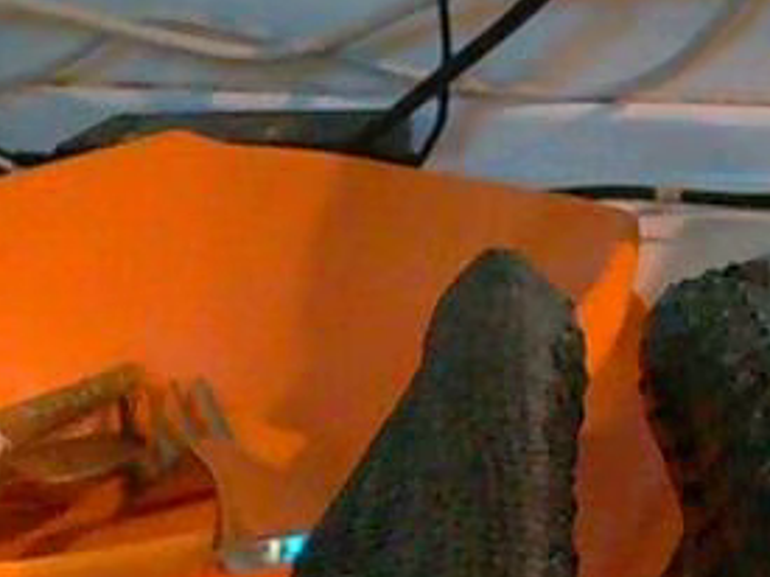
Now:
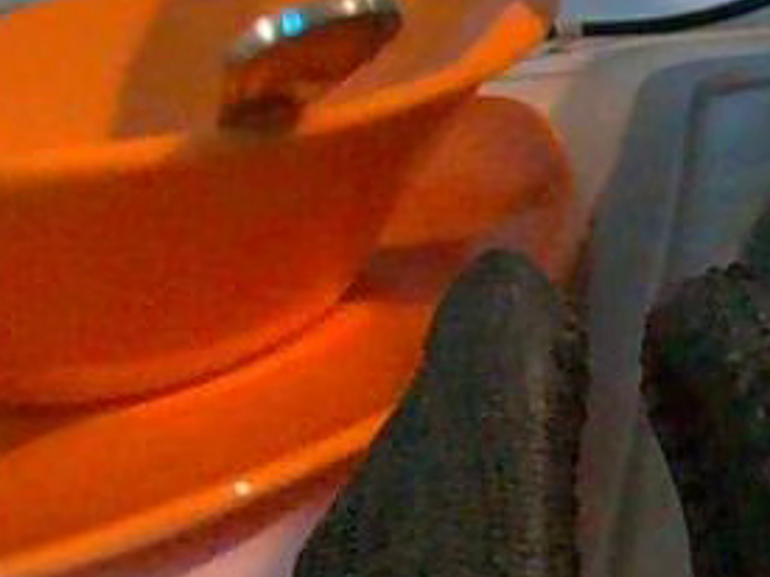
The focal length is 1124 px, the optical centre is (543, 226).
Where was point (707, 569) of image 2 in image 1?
on the gripper
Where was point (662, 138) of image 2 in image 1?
hidden
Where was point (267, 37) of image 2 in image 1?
hidden
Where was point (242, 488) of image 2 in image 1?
out of view
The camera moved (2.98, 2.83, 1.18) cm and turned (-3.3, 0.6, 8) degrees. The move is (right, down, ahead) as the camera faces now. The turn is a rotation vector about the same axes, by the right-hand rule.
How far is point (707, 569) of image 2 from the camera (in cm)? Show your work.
Same point in image 1: it moves with the camera, so can't triangulate
Estimated depth ≈ 7.4 cm
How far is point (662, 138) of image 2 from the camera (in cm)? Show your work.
Same point in image 1: hidden, so can't triangulate
Estimated depth ≈ 31.4 cm
